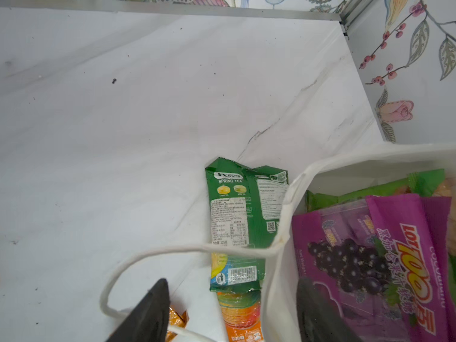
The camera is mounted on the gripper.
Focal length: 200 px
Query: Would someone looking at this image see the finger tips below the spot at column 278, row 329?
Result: No.
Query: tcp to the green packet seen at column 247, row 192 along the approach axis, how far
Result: Looks like 18.5 centimeters.
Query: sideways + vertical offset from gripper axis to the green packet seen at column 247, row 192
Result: It's 2.2 centimeters right and 6.0 centimeters down in the gripper's frame.
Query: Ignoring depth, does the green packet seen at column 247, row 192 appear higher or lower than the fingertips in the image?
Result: The green packet seen at column 247, row 192 is higher in the image.
